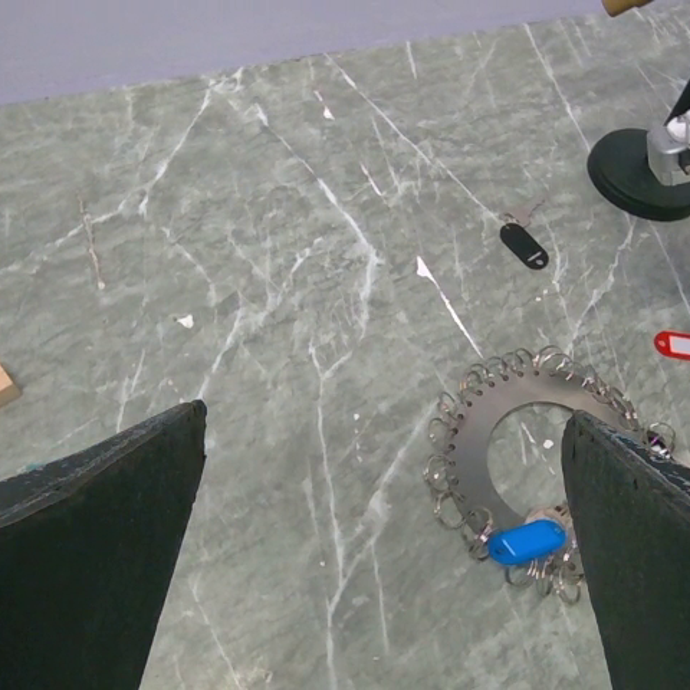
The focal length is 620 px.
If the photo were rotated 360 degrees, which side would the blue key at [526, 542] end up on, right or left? Right
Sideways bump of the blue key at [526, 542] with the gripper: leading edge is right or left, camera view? Right
